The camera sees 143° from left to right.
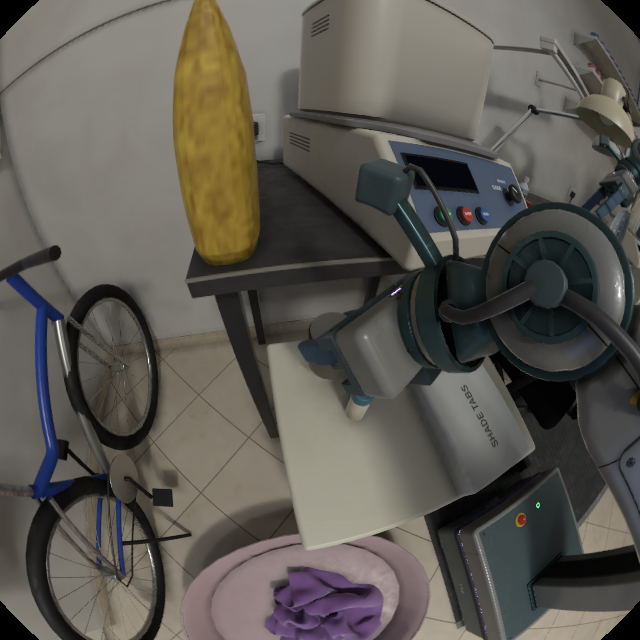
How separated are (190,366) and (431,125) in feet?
3.894

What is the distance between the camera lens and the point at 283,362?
334mm

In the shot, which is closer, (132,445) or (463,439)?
(463,439)

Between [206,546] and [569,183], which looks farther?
[569,183]

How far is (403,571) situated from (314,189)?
102.2 cm

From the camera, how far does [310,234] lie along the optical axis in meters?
0.326

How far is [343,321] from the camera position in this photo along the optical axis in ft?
0.569

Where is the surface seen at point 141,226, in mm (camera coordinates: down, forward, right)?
(-305, 658, -583)

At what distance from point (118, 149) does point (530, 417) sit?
76.36 inches

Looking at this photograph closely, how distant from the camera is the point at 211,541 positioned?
22.88 inches

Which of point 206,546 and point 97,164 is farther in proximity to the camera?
point 206,546

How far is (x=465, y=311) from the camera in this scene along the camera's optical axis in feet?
0.299

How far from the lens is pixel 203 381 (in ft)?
3.294

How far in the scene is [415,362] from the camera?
146 millimetres

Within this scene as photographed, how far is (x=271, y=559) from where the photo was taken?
0.515m

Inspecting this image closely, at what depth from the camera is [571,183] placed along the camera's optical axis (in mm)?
807

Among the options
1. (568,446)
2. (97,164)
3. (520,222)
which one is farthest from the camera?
(568,446)

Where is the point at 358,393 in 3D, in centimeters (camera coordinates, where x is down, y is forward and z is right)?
(4.8, 16.1, 2.5)

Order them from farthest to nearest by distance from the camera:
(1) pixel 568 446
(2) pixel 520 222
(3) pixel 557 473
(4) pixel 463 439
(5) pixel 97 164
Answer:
(1) pixel 568 446
(3) pixel 557 473
(5) pixel 97 164
(4) pixel 463 439
(2) pixel 520 222

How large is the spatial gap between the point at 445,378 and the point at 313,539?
238mm

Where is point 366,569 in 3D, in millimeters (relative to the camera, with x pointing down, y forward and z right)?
(748, 500, 139)

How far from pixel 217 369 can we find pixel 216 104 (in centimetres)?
105.1

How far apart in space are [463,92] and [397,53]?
14.6cm
